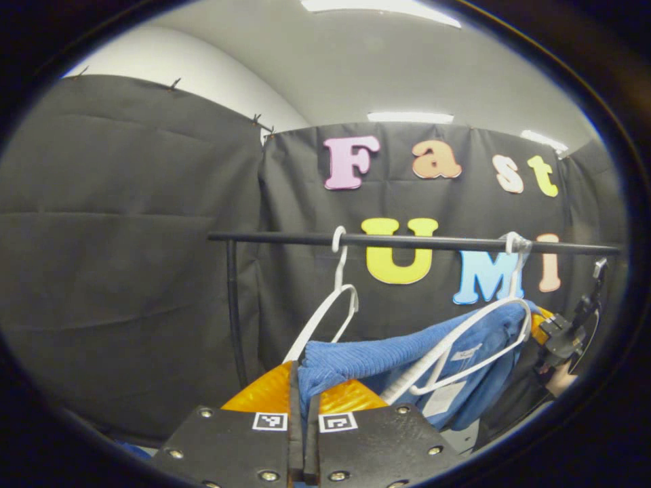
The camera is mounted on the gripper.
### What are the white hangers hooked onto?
The black horizontal rail.

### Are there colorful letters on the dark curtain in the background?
Yes, there are.

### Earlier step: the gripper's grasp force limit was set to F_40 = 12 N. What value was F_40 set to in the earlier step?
F_40 was set to 12 N.

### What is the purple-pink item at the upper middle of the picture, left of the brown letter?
A letter F.

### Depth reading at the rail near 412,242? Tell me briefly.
The rail near 412,242 lies at roughly 27.6 centimeters from the camera.

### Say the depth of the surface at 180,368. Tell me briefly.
The surface at 180,368 appears at a camera distance of 60.8 centimeters.

